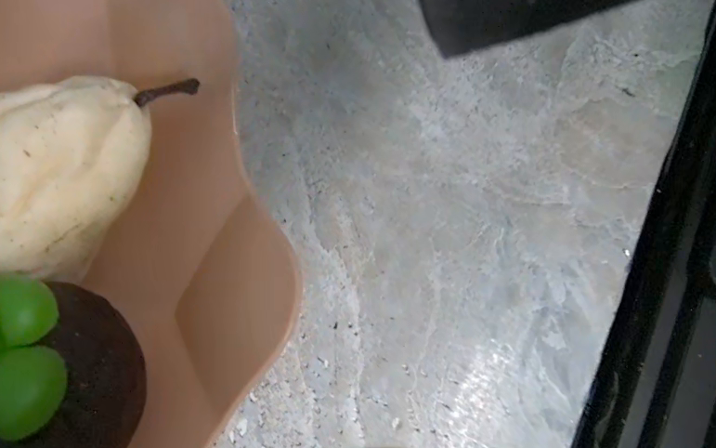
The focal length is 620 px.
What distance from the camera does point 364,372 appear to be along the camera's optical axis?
25.2 cm

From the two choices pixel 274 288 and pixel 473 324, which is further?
pixel 473 324

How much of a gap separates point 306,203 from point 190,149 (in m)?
0.066

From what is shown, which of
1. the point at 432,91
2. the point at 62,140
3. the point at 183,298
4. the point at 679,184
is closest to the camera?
the point at 62,140

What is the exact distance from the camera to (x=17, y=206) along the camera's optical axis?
0.172 metres

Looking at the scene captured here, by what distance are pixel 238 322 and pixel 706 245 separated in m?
0.229

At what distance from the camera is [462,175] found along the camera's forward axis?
11.46 inches

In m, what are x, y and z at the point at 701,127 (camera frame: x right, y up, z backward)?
(0.170, 0.042, -0.335)

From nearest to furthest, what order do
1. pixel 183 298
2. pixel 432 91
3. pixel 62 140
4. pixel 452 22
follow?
pixel 452 22 < pixel 62 140 < pixel 183 298 < pixel 432 91

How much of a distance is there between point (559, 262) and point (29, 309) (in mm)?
222

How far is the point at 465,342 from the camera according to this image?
26.7 centimetres

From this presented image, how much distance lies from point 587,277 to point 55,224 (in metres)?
0.225

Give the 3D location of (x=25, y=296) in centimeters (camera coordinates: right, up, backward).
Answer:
(-8.7, -1.8, -15.6)

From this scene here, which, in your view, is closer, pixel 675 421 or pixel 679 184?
pixel 675 421

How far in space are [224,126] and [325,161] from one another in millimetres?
72

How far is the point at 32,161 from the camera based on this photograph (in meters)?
0.175

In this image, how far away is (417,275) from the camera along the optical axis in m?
0.271

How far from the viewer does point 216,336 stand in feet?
0.638

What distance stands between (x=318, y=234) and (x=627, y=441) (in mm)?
159

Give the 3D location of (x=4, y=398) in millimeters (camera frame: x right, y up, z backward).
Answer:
(-86, -40, -142)

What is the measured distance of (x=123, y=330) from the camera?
179 mm

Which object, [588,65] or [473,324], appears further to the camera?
[588,65]

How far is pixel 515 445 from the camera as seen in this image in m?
0.259
